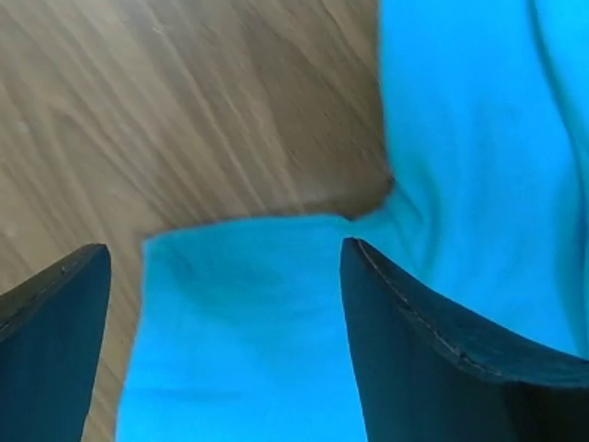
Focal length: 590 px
Is the target, the cloth located at (548, 8), left or right of where the fingers are?
Answer: right
Along the tool's pointing axis, how far past the tip is the cloth located at (548, 8), in meters? Digits only.
Answer: 0.034
